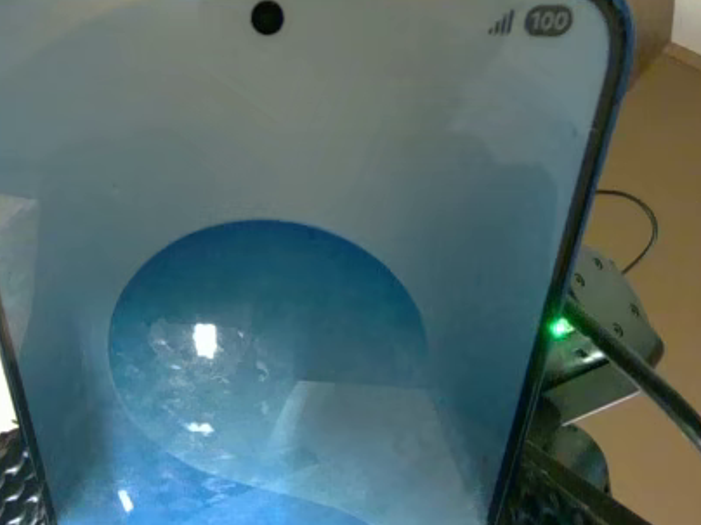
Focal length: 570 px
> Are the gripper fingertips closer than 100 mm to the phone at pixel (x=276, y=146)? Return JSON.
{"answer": true}
